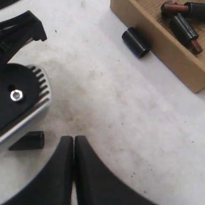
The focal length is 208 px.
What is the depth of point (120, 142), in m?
0.216
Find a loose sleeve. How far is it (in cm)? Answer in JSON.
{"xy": [136, 42], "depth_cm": 24.1}
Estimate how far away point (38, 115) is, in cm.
9.8
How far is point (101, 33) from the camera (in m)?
0.266
